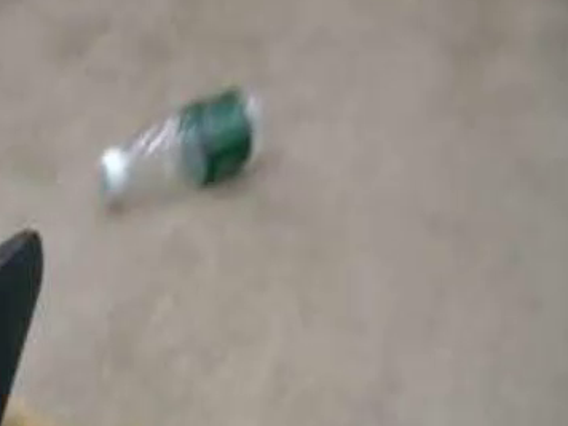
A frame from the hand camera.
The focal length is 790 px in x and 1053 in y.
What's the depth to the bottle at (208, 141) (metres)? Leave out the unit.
0.745
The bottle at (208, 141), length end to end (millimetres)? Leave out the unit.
158
